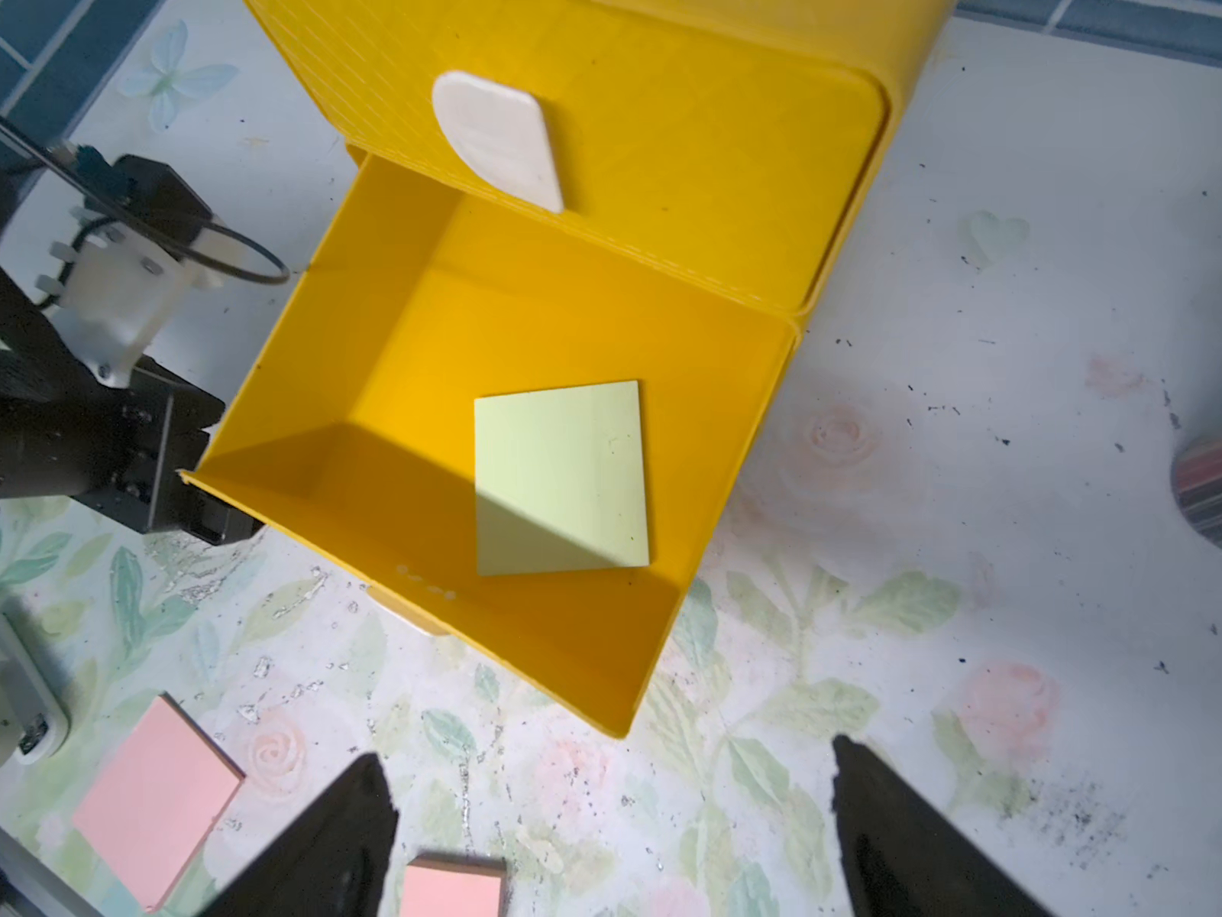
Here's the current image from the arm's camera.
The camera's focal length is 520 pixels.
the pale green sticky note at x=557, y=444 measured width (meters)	0.08
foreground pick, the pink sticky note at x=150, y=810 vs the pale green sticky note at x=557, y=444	pale green sticky note
